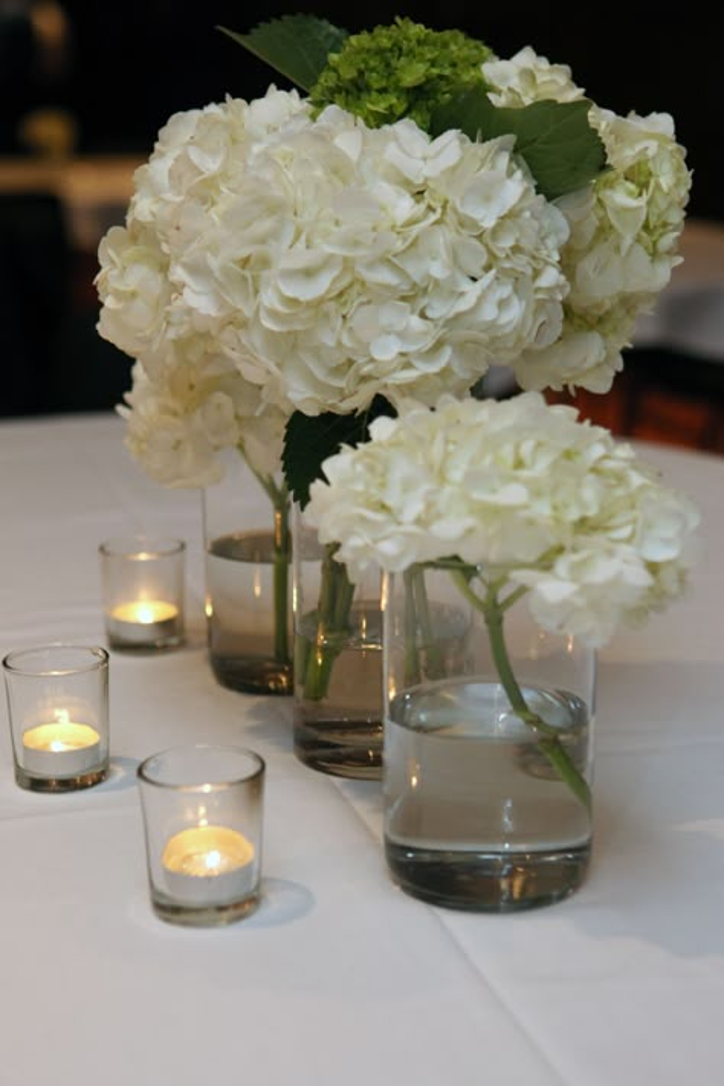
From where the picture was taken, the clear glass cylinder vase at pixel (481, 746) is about 102 cm away.
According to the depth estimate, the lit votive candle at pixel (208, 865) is 103 cm from the camera.
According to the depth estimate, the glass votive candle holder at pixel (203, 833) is 103 cm from the camera.
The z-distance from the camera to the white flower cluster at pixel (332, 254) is 105 cm.
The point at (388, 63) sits 110 cm from the camera.
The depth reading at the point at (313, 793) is 117 cm.
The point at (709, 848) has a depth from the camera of 111 cm.
